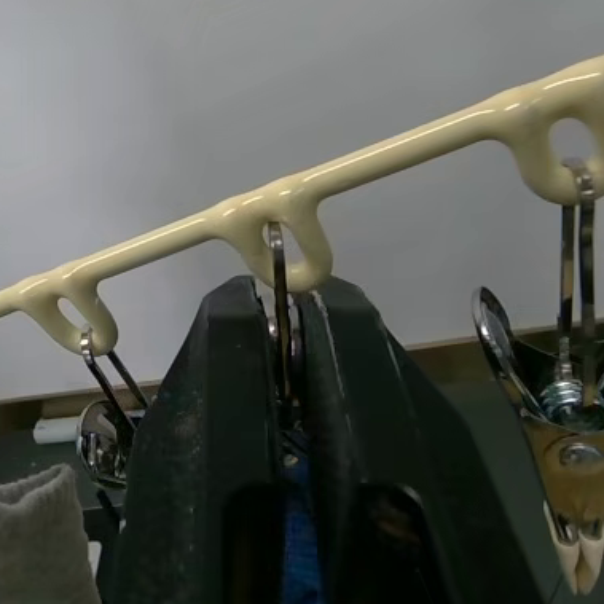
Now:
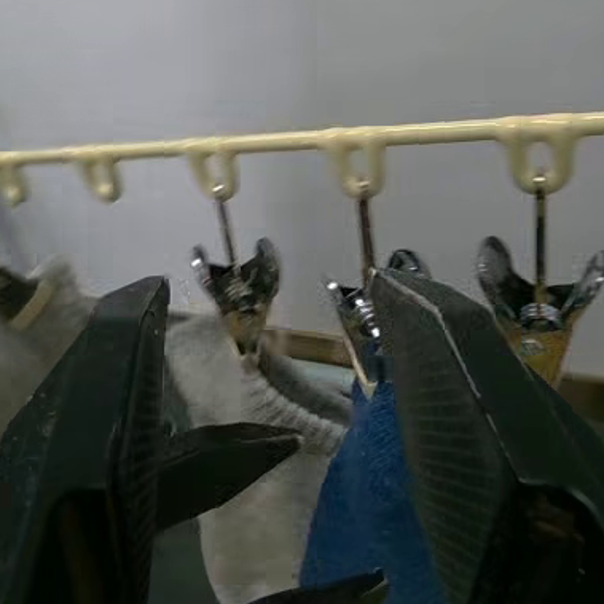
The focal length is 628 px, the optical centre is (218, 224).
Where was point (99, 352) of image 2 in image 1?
on the gripper
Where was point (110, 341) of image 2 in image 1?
on the gripper
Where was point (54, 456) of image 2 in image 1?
on the gripper
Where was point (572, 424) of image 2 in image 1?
on the gripper
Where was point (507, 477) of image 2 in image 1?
on the gripper
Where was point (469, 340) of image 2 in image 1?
on the gripper
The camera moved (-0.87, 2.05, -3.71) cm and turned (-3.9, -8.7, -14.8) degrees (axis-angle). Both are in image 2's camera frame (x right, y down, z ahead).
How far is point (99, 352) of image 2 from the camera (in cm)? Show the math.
Match in image 1: it moves with the camera, so can't triangulate
Depth: about 7.6 cm
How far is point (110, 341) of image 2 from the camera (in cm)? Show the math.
Match in image 1: it moves with the camera, so can't triangulate
Depth: about 7.8 cm
